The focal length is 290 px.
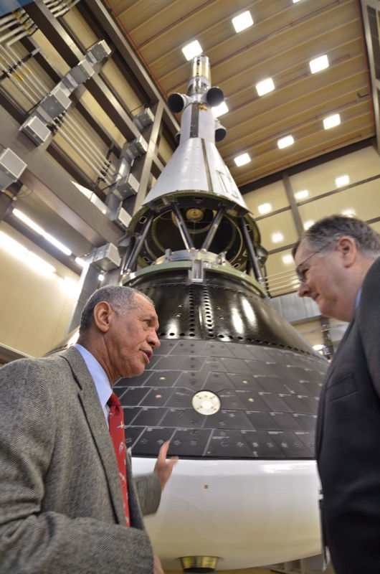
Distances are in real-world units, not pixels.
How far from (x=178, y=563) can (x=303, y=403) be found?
1003mm

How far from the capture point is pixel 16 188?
5.58m

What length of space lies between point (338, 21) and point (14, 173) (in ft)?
31.6

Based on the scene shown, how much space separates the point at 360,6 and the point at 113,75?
6.90 meters

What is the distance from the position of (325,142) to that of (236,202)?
8.76m

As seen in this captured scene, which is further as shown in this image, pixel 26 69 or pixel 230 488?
pixel 26 69

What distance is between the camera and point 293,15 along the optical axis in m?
8.18

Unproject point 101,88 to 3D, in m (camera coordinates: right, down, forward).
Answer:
(-2.18, -4.87, 7.23)

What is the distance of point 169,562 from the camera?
1.34 metres

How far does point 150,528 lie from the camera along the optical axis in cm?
119

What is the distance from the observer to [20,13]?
5.34 metres

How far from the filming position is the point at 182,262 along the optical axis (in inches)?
118

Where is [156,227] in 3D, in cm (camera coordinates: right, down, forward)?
(-53, -95, 468)

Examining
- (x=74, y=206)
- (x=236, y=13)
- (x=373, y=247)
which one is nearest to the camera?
(x=373, y=247)

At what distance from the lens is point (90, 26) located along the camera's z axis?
7789 mm

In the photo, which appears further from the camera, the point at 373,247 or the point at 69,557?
the point at 373,247

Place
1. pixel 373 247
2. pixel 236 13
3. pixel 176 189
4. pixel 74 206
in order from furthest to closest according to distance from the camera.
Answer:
pixel 236 13 → pixel 74 206 → pixel 176 189 → pixel 373 247

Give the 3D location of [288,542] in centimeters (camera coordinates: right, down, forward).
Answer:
(42, 109, 126)

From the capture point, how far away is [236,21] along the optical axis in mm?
8188

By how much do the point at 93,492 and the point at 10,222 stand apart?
6.80m

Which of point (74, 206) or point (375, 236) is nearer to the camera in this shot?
point (375, 236)

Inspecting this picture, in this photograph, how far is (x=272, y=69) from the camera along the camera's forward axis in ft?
29.7

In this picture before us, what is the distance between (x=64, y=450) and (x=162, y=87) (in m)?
11.4
